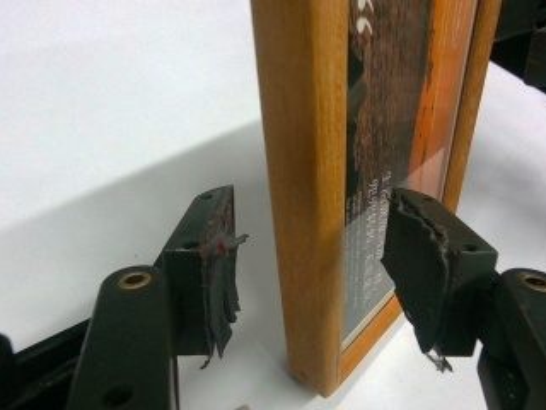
<question>Where along the depth axis is the spot at (144, 28), counting from the camera? Reply in plain English.</question>
<answer>The spot at (144, 28) sits about 31.1cm away.</answer>
<question>Guess how far the spot at (178, 308) is from the lens. Reply in plain English.</question>
<answer>It's 7.5cm away.</answer>
<question>How far is the spot at (48, 19) from where the picture was taken? Reply in plain English.</question>
<answer>It's about 28.6cm away.</answer>
<question>The spot at (449, 374) to the spot at (514, 228), how far? Reply in plain English.</question>
<answer>Best guess: 14.1cm.</answer>
<question>depth from camera for the spot at (449, 374)
Reply in plain English.</question>
<answer>It's about 18.5cm away.</answer>
<question>For the spot at (106, 135) and the spot at (514, 228), whose distance to the camera is larger? Reply in plain English.</question>
<answer>The spot at (514, 228).</answer>
<question>Distance of the spot at (372, 58) from the lens? Reply in plain English.</question>
<answer>Approximately 10.6cm.</answer>
